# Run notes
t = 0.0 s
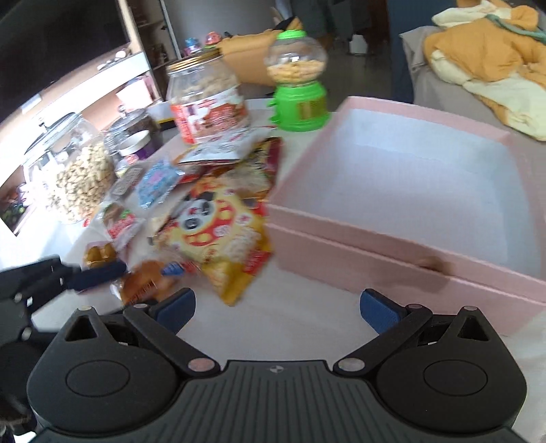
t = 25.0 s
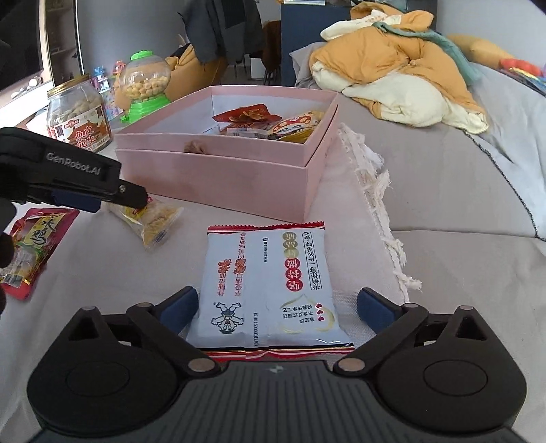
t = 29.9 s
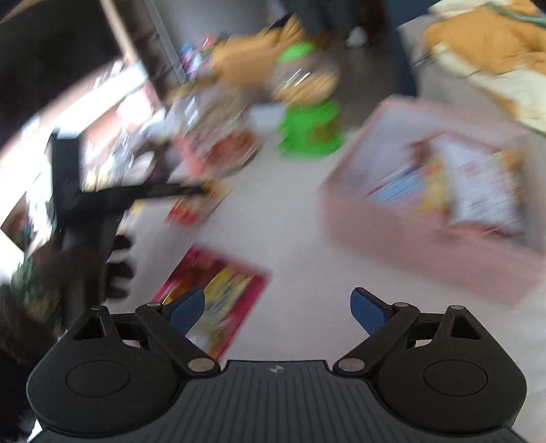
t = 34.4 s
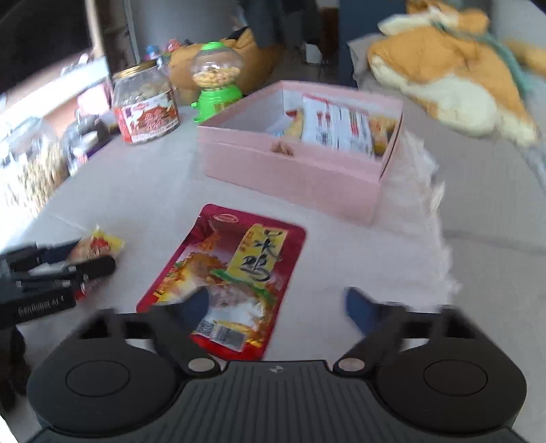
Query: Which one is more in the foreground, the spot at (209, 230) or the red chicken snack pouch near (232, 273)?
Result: red chicken snack pouch near (232, 273)
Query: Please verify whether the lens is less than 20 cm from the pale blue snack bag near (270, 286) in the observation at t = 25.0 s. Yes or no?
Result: Yes.
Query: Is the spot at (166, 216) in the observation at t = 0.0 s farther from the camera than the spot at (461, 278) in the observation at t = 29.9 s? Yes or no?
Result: Yes.
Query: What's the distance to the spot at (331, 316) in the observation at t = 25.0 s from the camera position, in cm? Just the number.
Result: 12.4
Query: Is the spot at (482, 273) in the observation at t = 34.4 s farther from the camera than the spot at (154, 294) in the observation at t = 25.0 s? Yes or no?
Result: Yes.
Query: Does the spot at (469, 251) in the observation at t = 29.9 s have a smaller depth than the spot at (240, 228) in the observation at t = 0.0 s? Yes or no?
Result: Yes.
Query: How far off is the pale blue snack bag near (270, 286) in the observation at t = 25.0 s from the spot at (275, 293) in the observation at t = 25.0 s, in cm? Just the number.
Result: 0.5
